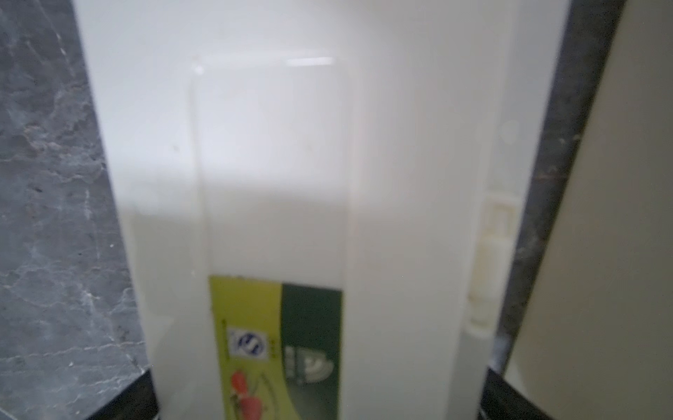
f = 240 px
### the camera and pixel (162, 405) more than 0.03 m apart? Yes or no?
Yes.

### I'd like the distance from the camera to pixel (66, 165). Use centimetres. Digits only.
9.5

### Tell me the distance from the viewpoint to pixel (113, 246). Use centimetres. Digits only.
10.1

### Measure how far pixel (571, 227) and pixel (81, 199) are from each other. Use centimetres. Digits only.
19.6

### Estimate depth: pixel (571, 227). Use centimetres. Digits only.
9.0

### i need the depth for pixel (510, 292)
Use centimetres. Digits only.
9.7

